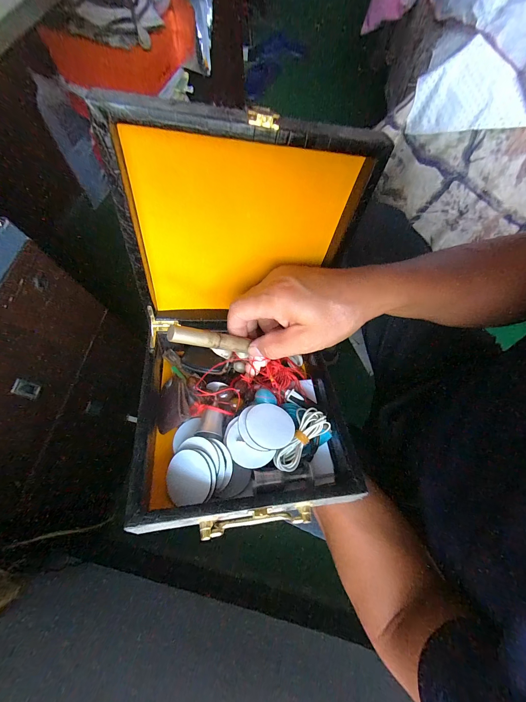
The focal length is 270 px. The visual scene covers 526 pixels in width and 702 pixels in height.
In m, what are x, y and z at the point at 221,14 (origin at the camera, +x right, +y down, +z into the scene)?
(-0.137, -1.110, 0.897)

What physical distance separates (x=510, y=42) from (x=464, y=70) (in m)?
0.055

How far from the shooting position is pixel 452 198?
515 mm

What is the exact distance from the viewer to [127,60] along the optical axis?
856 millimetres

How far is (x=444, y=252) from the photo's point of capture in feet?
0.912

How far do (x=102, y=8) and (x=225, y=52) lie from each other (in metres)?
0.467

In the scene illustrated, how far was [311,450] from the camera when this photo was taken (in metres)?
0.274

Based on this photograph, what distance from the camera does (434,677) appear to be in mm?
199

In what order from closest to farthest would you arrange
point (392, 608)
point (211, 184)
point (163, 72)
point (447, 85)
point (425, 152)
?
point (211, 184) → point (392, 608) → point (447, 85) → point (425, 152) → point (163, 72)

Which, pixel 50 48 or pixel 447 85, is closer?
pixel 447 85

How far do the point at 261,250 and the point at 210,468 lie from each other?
8.42 inches

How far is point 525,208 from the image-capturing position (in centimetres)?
50.0

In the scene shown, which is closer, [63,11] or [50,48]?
[63,11]

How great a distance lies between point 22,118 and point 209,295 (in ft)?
1.363

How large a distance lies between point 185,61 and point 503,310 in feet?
4.346

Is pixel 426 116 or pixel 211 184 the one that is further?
pixel 426 116

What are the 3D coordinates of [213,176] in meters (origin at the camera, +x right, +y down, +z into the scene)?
(-0.039, -0.136, 0.212)

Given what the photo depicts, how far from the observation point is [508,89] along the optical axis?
1.337 ft

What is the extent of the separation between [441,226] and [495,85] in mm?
207

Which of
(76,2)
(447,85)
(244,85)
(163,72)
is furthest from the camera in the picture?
(244,85)

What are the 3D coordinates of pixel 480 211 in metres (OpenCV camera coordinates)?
(0.415, -0.265, 0.518)

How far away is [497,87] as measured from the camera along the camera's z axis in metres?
0.412

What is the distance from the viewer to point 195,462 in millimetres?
250
